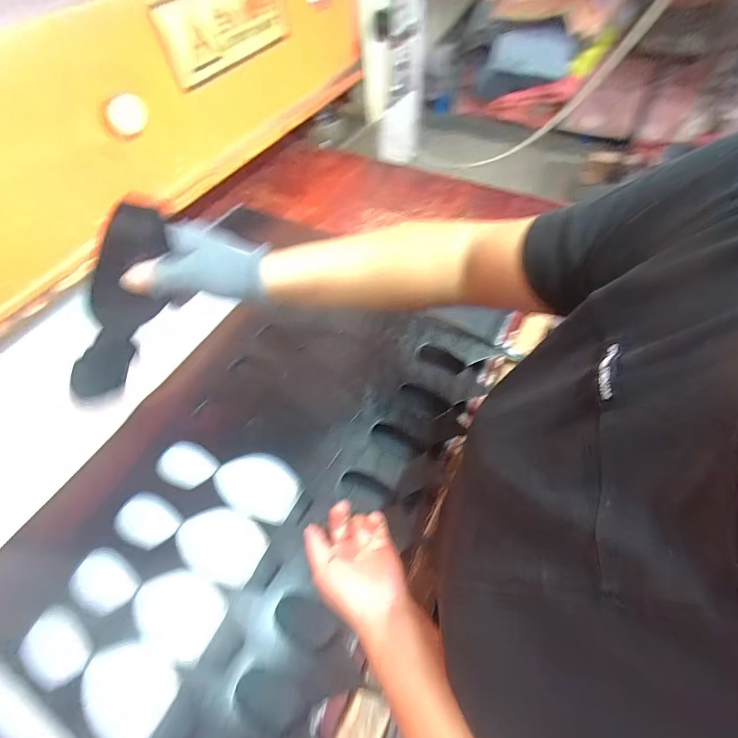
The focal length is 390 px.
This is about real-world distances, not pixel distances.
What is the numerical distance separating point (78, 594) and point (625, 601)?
46.8 centimetres

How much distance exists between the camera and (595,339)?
0.763 feet

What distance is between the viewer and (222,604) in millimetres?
377

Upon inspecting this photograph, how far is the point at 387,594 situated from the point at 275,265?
301 mm

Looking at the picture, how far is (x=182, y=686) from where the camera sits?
345 millimetres

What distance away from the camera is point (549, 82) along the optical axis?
204.4cm

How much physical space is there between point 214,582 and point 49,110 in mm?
848

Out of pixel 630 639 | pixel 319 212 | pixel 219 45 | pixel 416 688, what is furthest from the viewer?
pixel 319 212

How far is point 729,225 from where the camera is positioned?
18.5cm

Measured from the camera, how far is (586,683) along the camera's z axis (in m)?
0.159

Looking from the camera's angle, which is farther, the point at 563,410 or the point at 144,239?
the point at 144,239

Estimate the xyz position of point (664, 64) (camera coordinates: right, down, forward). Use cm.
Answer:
(135.5, -139.5, 176.6)

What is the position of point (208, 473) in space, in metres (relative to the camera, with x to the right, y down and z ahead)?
(-0.186, 0.121, 0.446)

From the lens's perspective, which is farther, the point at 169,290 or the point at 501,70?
the point at 501,70

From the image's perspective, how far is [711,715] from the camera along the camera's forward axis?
12.7 centimetres

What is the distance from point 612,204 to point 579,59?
8.354 ft

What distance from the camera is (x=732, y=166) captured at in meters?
0.195

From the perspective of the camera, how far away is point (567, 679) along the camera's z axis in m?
0.166

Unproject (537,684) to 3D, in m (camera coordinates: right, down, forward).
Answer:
(0.078, 0.146, 0.178)

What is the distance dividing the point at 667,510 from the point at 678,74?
2587 mm

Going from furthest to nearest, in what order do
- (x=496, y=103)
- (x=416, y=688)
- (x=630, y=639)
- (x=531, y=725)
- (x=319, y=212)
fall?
(x=496, y=103)
(x=319, y=212)
(x=416, y=688)
(x=531, y=725)
(x=630, y=639)

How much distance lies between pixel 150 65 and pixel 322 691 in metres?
0.847

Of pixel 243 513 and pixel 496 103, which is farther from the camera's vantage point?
pixel 496 103
